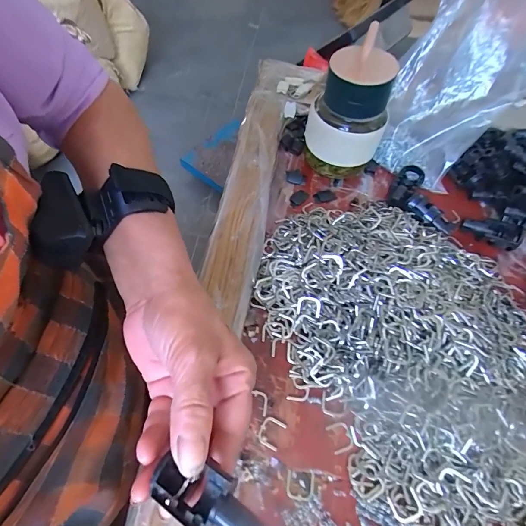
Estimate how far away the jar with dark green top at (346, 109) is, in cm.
33.5
